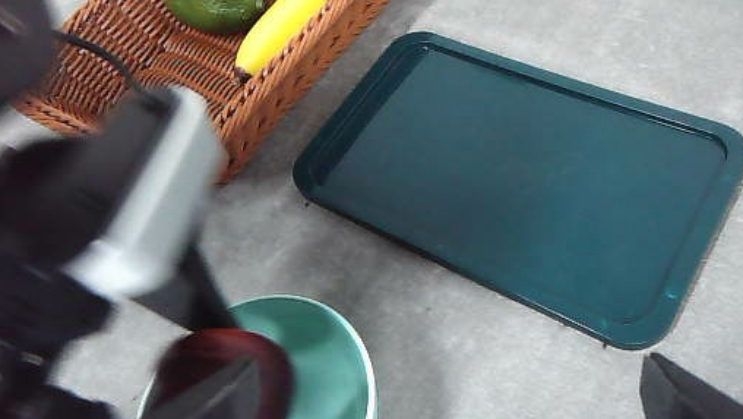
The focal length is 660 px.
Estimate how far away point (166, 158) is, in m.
0.209
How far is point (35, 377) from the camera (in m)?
0.222
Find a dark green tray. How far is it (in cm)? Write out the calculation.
Position in the image: (531, 185)
Edges: (355, 86), (706, 254)
Size in pixels = √((706 − 355)² + (254 − 86)²) = 389 px
True size ≈ 27.0 cm
Distance from the camera = focal length × true size ÷ size in pixels = 660 × 27.0 ÷ 389 = 45.8 cm
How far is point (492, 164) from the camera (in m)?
0.434
